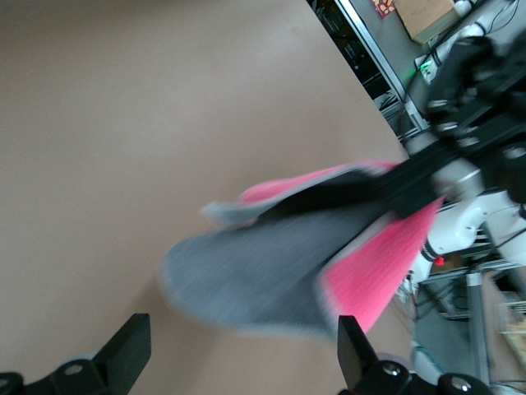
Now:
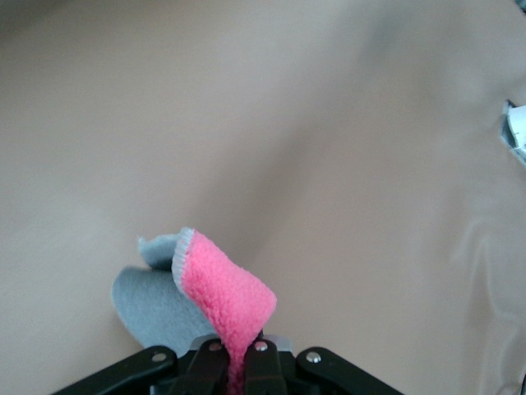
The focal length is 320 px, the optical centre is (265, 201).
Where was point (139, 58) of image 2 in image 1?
out of view
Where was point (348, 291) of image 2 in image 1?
out of view
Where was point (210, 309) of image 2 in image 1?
moved
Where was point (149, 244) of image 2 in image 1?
moved
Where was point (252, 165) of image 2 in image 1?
out of view
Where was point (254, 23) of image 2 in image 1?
[47, 140]
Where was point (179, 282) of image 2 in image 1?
moved
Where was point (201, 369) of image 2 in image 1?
on the gripper
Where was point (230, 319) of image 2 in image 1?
moved
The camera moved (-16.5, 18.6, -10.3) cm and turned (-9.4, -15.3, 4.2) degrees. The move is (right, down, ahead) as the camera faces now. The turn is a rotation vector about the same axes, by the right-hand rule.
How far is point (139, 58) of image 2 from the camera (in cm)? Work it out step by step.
Same point in image 1: out of view, so can't triangulate
Depth by eye ≈ 46.7 cm
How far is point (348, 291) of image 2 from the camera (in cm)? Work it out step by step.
Same point in image 1: out of view, so can't triangulate
Depth by eye ≈ 52.6 cm
